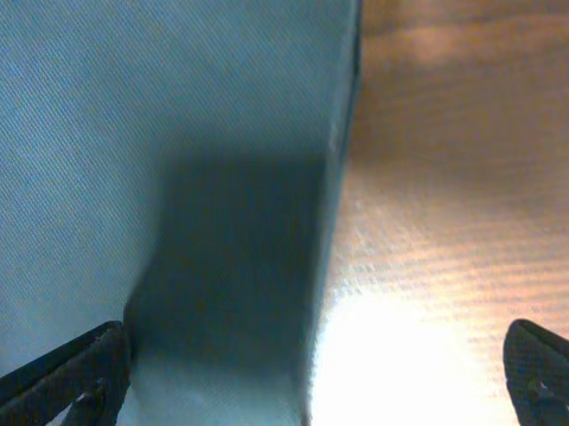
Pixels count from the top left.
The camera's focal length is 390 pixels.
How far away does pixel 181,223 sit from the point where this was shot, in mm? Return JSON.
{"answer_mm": 176}
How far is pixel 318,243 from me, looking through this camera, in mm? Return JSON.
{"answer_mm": 171}
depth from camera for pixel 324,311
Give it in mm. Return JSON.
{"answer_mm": 175}
